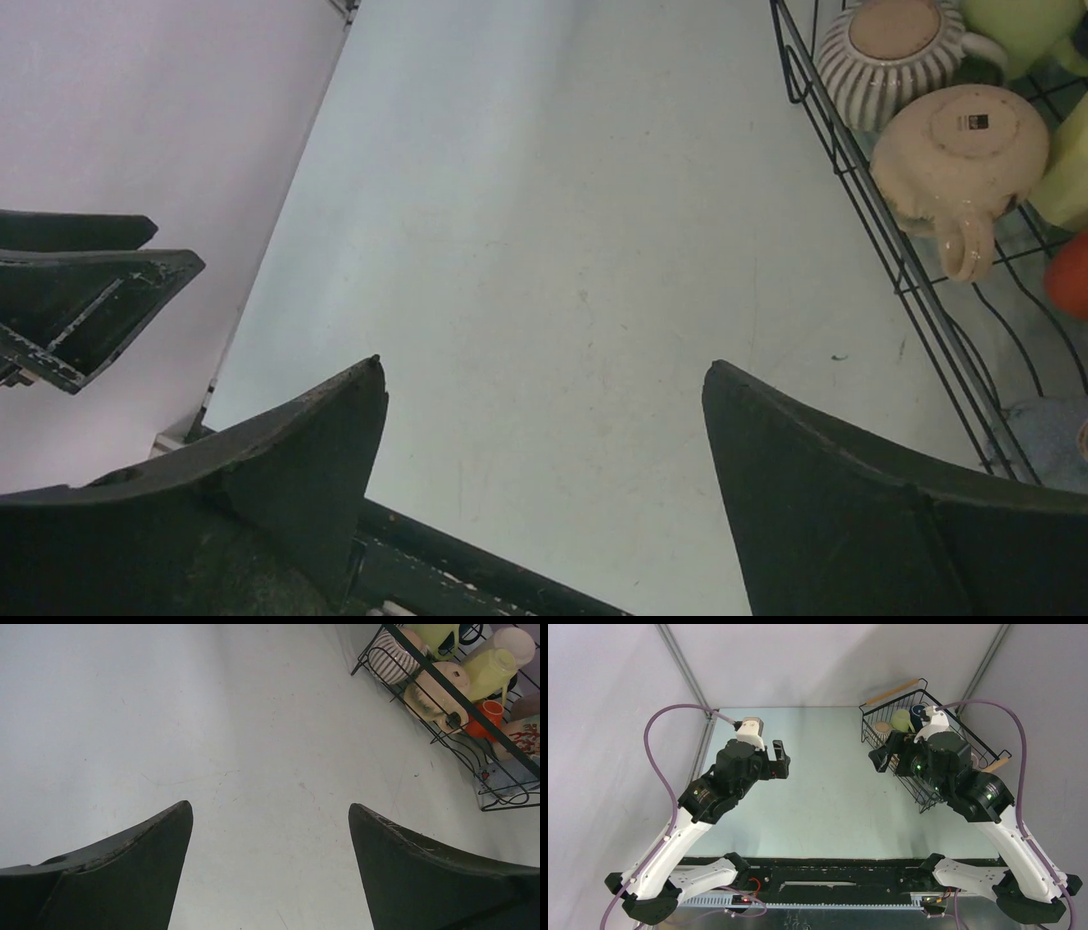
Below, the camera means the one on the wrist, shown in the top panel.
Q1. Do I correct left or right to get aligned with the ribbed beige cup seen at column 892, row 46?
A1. Right

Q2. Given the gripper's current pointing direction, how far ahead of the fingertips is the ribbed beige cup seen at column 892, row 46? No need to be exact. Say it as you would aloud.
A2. Thirty-three centimetres

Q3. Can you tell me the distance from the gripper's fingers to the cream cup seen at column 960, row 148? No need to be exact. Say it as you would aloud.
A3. Thirty-six centimetres

